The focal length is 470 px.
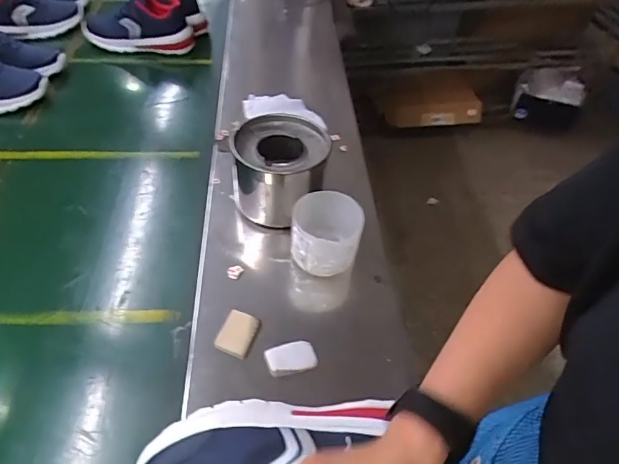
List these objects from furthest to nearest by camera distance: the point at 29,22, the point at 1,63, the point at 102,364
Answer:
the point at 29,22
the point at 1,63
the point at 102,364

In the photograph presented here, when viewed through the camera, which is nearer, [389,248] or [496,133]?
[389,248]

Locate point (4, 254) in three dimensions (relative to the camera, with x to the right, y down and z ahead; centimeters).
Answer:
(-44.8, 3.3, 65.8)

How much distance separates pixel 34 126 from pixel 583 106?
190.9 centimetres

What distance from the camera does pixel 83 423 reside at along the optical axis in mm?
520

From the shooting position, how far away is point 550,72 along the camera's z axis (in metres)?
1.868

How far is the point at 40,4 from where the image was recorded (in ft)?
3.448

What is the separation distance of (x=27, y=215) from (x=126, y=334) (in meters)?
0.300

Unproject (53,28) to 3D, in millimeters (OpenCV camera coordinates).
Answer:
(-589, -467, 1040)

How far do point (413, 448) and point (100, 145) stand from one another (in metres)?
1.012

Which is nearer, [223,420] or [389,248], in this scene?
[223,420]

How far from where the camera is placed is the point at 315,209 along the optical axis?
641 millimetres

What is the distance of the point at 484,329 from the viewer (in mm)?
344

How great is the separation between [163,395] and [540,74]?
1.874 metres

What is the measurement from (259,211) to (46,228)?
339 millimetres

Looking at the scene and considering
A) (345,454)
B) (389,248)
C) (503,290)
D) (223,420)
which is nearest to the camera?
(345,454)

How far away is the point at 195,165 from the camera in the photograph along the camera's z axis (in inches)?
33.80

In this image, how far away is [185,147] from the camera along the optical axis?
110.6 centimetres

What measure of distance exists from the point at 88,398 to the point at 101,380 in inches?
0.94

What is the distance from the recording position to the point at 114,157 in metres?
0.840

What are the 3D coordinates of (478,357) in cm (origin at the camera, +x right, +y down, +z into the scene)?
(12.0, 8.9, 34.0)

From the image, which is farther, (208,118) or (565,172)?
(565,172)

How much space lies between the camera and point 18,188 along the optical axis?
760 millimetres
